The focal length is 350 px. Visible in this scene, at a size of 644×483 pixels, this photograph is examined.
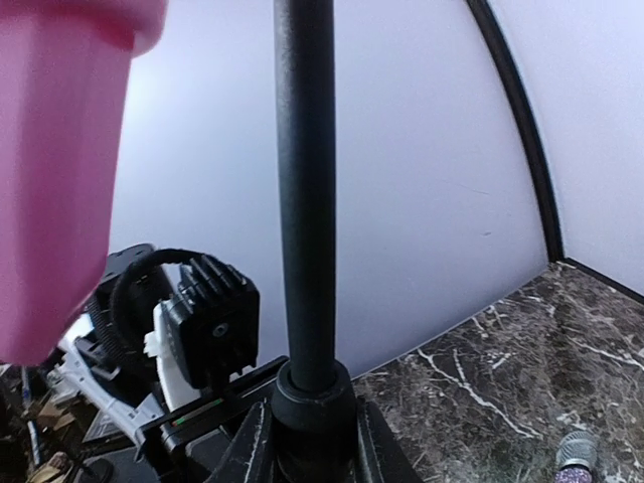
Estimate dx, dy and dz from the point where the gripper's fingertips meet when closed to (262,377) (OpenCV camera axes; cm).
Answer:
(-2.8, 2.2, 8.4)

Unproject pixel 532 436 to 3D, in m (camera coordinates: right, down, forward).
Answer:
(0.274, 0.242, 0.322)

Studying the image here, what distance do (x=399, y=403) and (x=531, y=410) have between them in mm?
207

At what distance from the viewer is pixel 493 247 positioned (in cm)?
61.1

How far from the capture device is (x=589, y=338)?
391 millimetres

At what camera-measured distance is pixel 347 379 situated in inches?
3.22

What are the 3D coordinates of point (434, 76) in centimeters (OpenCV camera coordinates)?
(20.5, -27.9, 51.3)

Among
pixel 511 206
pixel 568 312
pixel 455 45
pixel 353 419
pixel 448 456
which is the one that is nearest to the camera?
pixel 353 419

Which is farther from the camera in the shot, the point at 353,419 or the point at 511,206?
the point at 511,206

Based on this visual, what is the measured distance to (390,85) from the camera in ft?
1.677

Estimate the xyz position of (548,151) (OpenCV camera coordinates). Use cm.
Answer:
(44.1, -17.0, 52.6)

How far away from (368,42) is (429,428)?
1.949ft

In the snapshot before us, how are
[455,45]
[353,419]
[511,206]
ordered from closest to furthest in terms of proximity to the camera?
[353,419] → [455,45] → [511,206]

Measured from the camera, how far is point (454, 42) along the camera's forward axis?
0.497 metres

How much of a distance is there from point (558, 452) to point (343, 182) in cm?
48.5

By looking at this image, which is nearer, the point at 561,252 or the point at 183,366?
the point at 183,366

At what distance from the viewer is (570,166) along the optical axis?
1.590ft

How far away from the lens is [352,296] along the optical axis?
605 millimetres

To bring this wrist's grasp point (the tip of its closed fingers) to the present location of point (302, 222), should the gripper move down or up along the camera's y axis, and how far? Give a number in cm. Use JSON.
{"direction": "up", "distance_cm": 5.6}

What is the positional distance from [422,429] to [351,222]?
1.126ft

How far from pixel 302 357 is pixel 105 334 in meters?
0.176

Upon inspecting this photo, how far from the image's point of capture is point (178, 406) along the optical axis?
0.156m

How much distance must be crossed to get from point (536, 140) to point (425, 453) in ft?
1.846

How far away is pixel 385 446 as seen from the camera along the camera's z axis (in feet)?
0.223

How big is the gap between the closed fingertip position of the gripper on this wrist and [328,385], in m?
0.022

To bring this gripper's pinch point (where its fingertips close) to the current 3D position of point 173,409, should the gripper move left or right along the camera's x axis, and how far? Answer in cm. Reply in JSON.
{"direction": "left", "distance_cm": 7.3}

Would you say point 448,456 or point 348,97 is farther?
point 348,97
